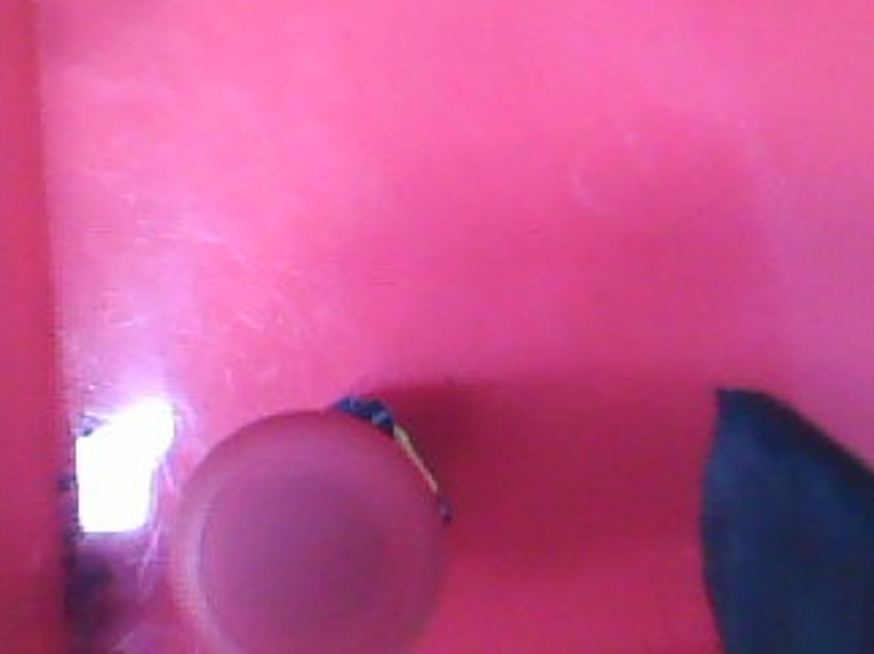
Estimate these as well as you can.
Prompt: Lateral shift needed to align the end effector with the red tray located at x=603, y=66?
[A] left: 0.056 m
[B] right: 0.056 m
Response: [B]

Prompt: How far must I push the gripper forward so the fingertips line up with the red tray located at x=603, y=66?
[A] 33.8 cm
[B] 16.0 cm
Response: [B]

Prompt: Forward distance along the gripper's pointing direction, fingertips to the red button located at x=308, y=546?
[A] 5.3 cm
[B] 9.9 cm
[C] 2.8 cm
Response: [A]

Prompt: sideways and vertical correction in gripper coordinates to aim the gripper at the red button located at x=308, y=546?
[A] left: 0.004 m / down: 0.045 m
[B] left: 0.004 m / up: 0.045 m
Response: [A]

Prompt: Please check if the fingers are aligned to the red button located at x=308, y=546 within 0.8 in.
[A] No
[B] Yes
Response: [A]

